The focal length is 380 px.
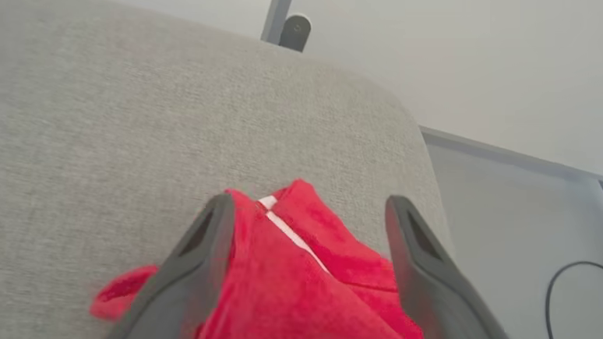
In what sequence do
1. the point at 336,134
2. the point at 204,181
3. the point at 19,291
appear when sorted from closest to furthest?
the point at 19,291
the point at 204,181
the point at 336,134

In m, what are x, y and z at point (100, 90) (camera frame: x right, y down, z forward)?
(-0.151, -0.060, 0.284)

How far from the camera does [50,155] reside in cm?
24.2

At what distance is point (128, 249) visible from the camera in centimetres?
22.9

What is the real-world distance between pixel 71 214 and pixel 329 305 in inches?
6.20

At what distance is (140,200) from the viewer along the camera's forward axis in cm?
24.8

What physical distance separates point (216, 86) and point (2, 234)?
0.610ft

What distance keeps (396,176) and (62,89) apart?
0.28 m

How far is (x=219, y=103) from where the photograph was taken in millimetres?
322

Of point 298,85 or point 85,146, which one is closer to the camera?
point 85,146

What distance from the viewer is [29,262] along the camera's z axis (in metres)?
0.21

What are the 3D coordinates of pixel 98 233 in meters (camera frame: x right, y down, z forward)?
(-0.118, 0.037, 0.228)

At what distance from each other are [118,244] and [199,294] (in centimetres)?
17.2

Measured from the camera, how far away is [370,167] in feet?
1.14

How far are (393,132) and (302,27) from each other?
14.34 inches

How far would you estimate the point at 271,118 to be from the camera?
334 millimetres

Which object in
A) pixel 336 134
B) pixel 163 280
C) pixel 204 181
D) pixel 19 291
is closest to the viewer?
pixel 163 280

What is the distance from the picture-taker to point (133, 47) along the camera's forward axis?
1.064 ft

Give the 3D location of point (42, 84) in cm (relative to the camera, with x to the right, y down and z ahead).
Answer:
(-18.5, -6.0, 26.8)

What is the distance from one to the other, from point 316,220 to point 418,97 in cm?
62.4

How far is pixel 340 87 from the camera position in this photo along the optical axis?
0.41 meters

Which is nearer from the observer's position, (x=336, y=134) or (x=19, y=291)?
(x=19, y=291)
